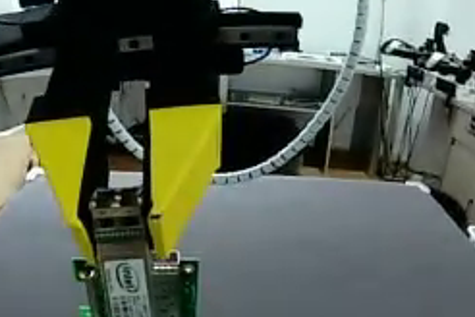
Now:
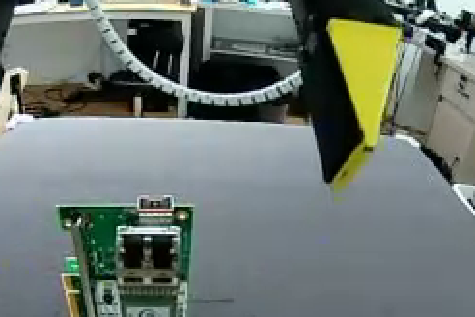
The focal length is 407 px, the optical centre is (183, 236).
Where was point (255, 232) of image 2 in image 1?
[266, 282]
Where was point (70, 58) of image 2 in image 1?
hidden
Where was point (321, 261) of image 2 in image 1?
[330, 309]
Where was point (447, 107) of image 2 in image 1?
[459, 149]
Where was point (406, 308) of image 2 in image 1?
out of view
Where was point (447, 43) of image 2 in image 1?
[457, 85]
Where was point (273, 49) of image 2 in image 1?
[287, 100]
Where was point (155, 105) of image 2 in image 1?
hidden
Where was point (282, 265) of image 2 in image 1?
[292, 313]
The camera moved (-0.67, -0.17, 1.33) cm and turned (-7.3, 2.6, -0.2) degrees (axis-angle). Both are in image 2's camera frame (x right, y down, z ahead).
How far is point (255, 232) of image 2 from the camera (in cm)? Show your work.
Match in image 1: (266, 282)
Lens distortion: small
Corrected for the turn = (266, 282) rotated by (7.3, -2.6, 0.2) degrees = (246, 230)
Parallax in x = 246 − 255 = -9 px, too small to triangulate
Depth ≈ 41.4 cm
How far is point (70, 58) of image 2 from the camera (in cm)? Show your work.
Match in image 1: hidden, so can't triangulate
Depth ≈ 271.8 cm
